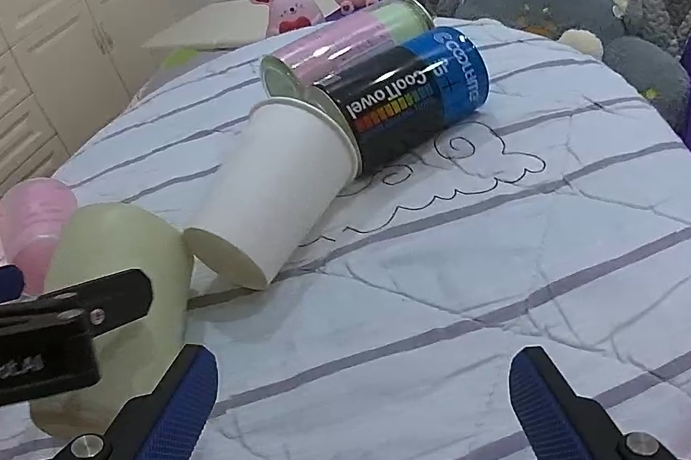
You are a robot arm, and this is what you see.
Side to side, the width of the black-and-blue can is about 2.5 inches.
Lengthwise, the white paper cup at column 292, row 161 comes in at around 4.0 inches.
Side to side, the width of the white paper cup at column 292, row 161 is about 2.3 inches.
